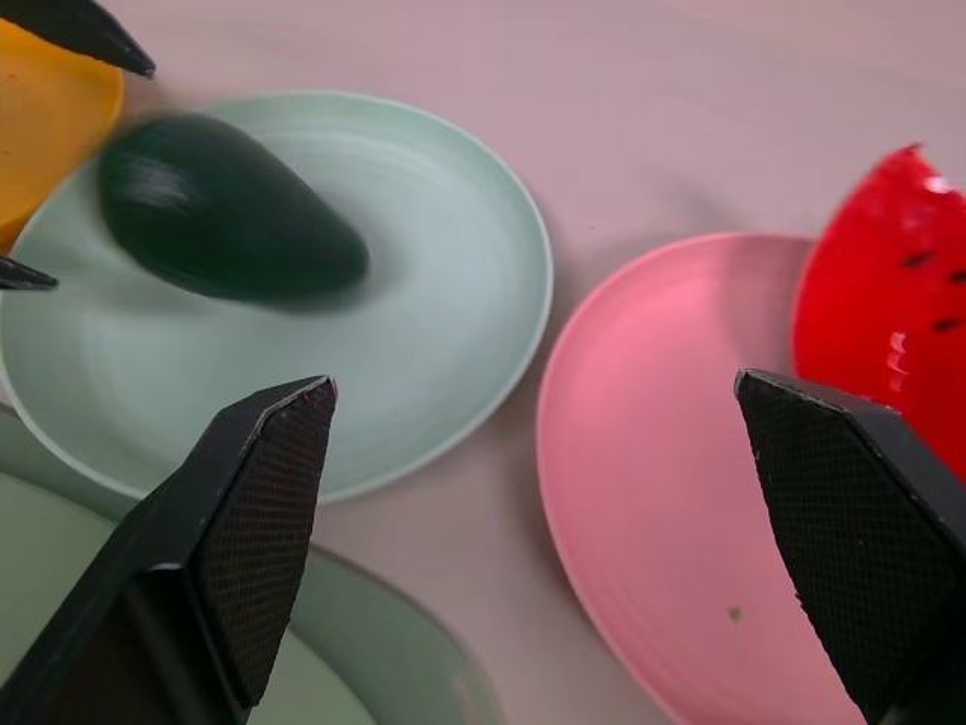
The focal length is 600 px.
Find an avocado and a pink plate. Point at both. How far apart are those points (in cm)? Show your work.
Avocado: pixel (206, 210), depth: about 19.8 cm
Pink plate: pixel (652, 494), depth: about 19.2 cm
Difference in the image plane: about 17.4 cm
Depth difference = 19.8 - 19.2 = 0.6 cm
Straight-line distance = sqrt(difference in the image plane^2 + depth difference^2) = sqrt(17.4^2 + 0.6^2) = 17.4 cm
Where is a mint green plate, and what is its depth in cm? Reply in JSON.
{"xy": [123, 361], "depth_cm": 21.0}
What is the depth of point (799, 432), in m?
0.08
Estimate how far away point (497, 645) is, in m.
0.17
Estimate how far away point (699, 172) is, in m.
0.29
